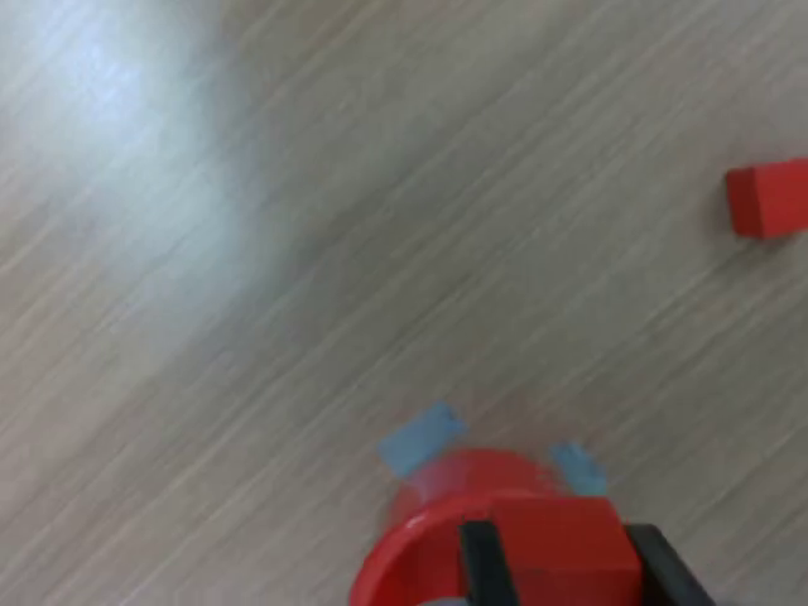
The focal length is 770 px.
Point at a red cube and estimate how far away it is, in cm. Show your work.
Pixel: (766, 195)
Opposite edges: (765, 164), (776, 235)
Size in the image = √((776 - 765)² + (235 - 164)²) = 72 px
Actual size ≈ 2.5 cm
Depth = focal length × actual size / size in the image = 770 × 2.5 / 72 = 26.7 cm
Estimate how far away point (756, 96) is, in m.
0.289
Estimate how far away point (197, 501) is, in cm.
31.1
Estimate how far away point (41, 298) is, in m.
0.303
